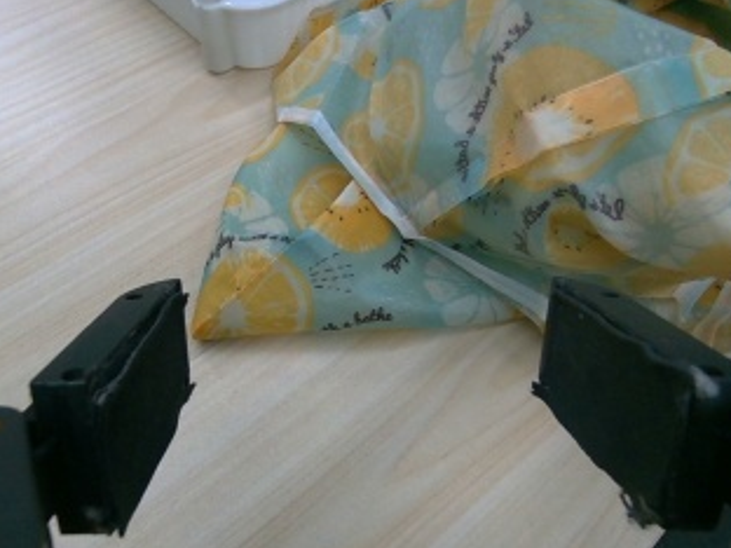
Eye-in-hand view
Check if the spot at [713, 443] is closer to camera than the spot at [392, 361]. Yes
Need depth of the spot at [434, 343] from the camera. Report lengths in centimeters. A rough figure will do. Write numbers in words. Nineteen centimetres
I need to know if the spot at [106, 237] is closer than 12 centimetres to the camera. No
How far from the camera would you say the spot at [155, 193] is? Report lengths in centimeters. A rough figure will do. Write numbers in words. Twenty-one centimetres
I need to know which is nearer the camera, the spot at [458, 375] or the spot at [148, 340]. The spot at [148, 340]
For the log: distance between the spot at [148, 340] and the spot at [458, 375]? Report lengths in centimeters. A rough figure will do. Write numbers in words. Thirteen centimetres
